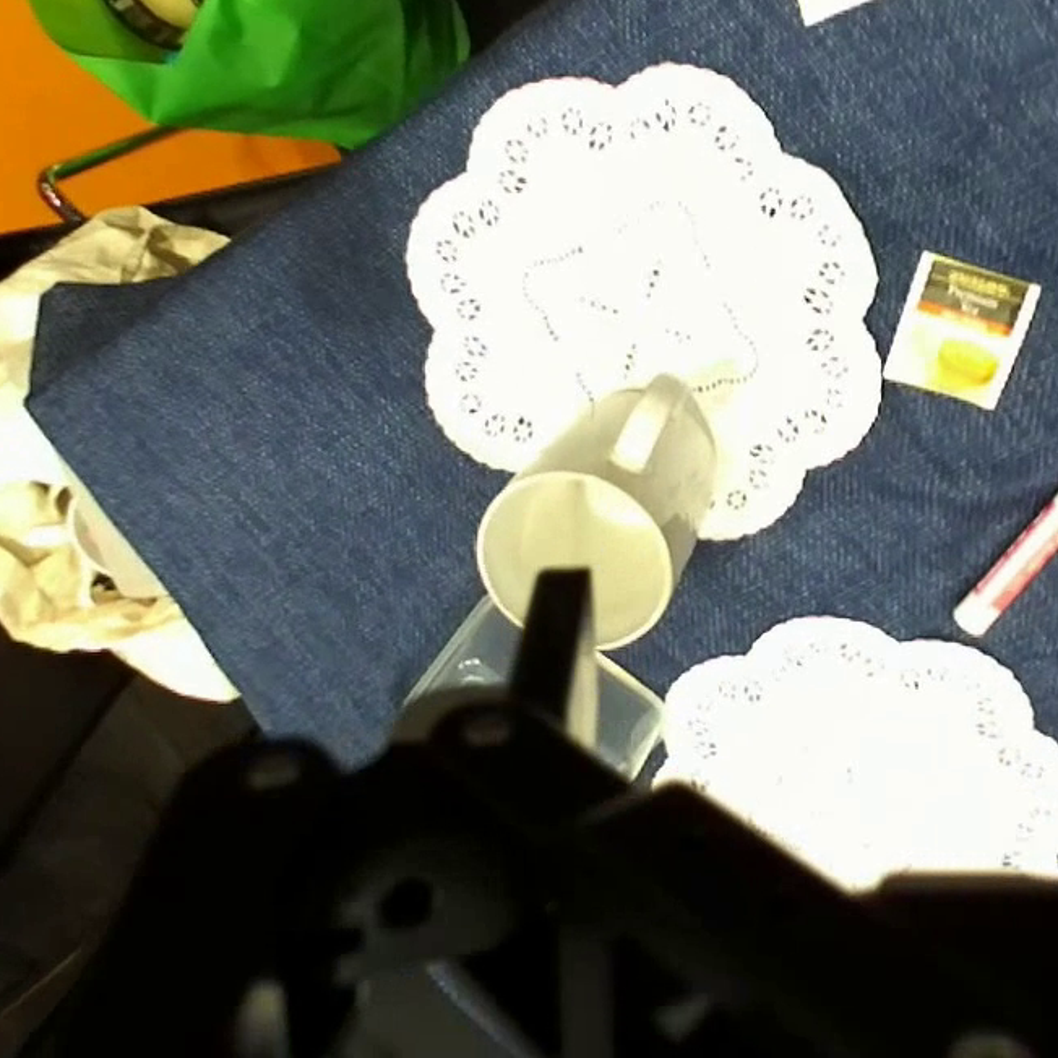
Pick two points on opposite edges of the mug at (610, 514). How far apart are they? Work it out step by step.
True size: about 8.5 cm
Edges: (545, 449), (676, 580)
Size in the image = sqrt((676 - 545)^2 + (580 - 449)^2) = 185 px
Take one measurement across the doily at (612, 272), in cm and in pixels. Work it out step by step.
True size: about 24.0 cm
Edges: (421, 208), (878, 362)
Size in the image = sqrt((878 - 421)^2 + (362 - 208)^2) = 482 px
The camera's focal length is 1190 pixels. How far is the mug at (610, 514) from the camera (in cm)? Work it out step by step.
Distance from the camera = focal length * true size / size in the image = 1190 * 8.5 / 185 = 54.7 cm
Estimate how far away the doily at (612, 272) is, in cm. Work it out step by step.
Distance from the camera = focal length * true size / size in the image = 1190 * 24.0 / 482 = 59.3 cm
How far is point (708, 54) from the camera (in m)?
0.544
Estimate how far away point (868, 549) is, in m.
0.623
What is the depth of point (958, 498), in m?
0.603
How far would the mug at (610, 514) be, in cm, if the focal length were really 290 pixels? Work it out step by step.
Distance from the camera = focal length * true size / size in the image = 290 * 8.5 / 185 = 13.3 cm
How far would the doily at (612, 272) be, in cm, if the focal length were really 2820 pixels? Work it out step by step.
Distance from the camera = focal length * true size / size in the image = 2820 * 24.0 / 482 = 140.4 cm
